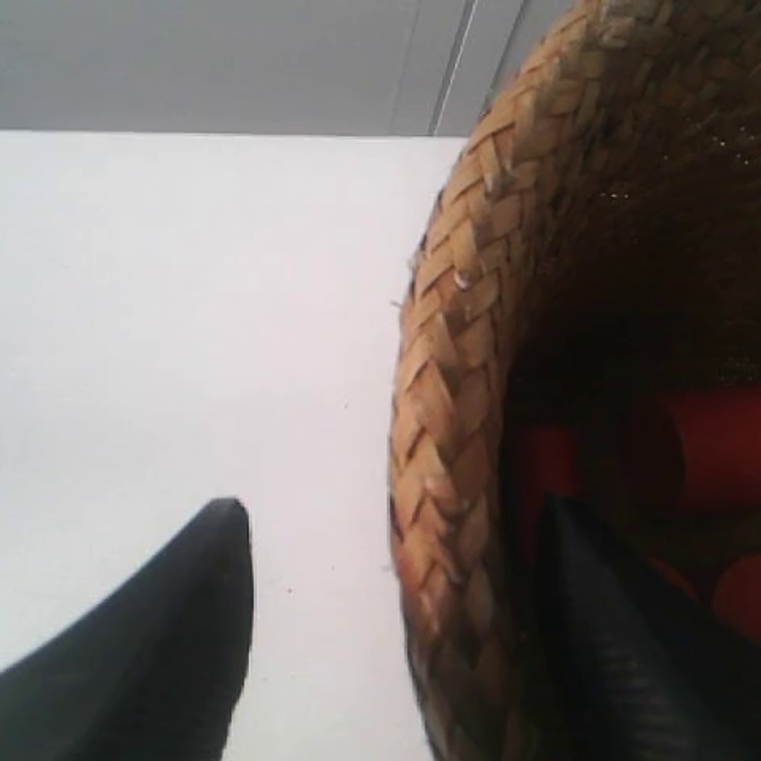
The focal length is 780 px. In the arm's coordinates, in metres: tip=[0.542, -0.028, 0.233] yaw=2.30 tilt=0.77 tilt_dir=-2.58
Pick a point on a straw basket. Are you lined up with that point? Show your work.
Straw basket: at (663, 214)
Going straight down, the gripper lands at: (395, 553)
Gap right in the picture ≈ 0.085 m
Gap up in the picture ≈ 0.103 m
Picture right, in the arm's axes = (cos(yaw), sin(yaw)) = (cos(2.30), sin(2.30)) = (-0.666, 0.746)
Picture up, in the arm's axes = (-sin(yaw), cos(yaw)) = (-0.746, -0.666)
Move = gap right * picture right + gap up * picture up = 0.085 * (-0.666, 0.746) + 0.103 * (-0.746, -0.666) = (-0.133, -0.005) m
New position = tip + move = (0.542, -0.028) + (-0.133, -0.005) = (0.409, -0.033) m
Length of the move = sqrt((-0.133)^2 + (-0.005)^2) = 0.133 m
Lined up (within 0.02 m)? 0.133 >= 0.02, so no
